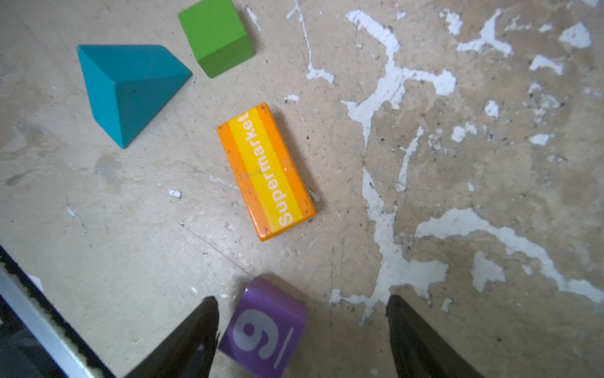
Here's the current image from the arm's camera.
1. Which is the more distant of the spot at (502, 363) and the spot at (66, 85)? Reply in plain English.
The spot at (66, 85) is deeper.
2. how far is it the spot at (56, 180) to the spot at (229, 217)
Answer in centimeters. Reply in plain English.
Close to 10.7 cm.
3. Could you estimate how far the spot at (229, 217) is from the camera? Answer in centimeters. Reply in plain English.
Roughly 11.5 cm.
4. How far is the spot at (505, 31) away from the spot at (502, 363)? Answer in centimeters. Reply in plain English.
Somewhere around 15.8 cm.
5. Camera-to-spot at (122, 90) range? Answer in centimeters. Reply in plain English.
The spot at (122, 90) sits about 10.2 cm away.
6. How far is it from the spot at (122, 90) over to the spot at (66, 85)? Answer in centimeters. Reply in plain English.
My estimate is 6.9 cm.
